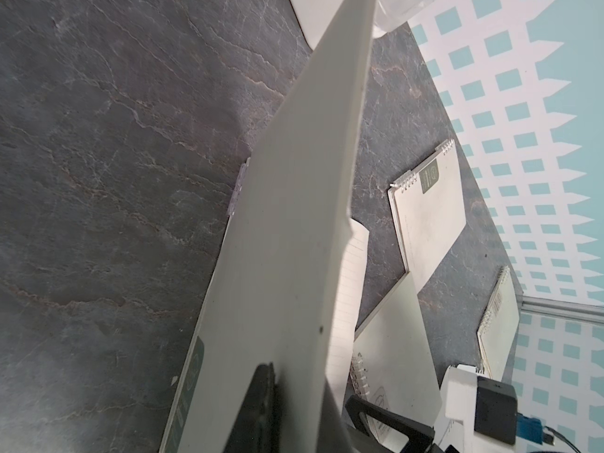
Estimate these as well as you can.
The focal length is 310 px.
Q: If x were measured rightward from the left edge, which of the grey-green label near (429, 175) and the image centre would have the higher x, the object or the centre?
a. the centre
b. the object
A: b
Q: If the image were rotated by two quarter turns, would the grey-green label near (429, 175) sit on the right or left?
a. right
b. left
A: b
